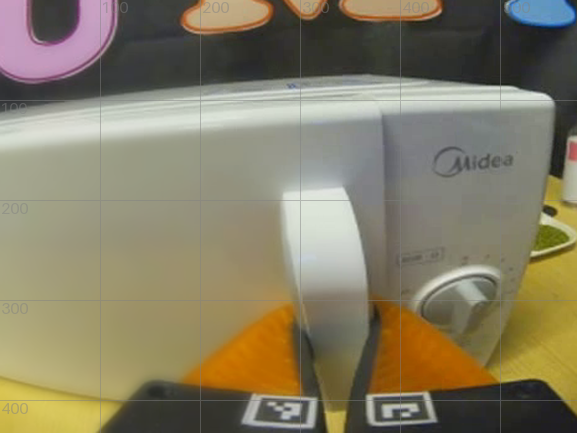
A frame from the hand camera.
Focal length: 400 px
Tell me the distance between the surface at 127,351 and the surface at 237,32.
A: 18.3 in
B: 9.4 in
A
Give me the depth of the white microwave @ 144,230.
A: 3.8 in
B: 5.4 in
B
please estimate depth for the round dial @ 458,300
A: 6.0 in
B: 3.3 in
A
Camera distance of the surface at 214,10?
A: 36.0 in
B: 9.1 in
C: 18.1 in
C
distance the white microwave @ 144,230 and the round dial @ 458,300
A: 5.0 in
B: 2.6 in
A
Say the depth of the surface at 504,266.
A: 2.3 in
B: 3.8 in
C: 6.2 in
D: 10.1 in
C
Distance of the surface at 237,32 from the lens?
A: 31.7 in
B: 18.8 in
B
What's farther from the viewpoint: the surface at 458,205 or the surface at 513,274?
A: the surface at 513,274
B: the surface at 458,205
A
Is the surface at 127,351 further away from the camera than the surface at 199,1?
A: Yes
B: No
B
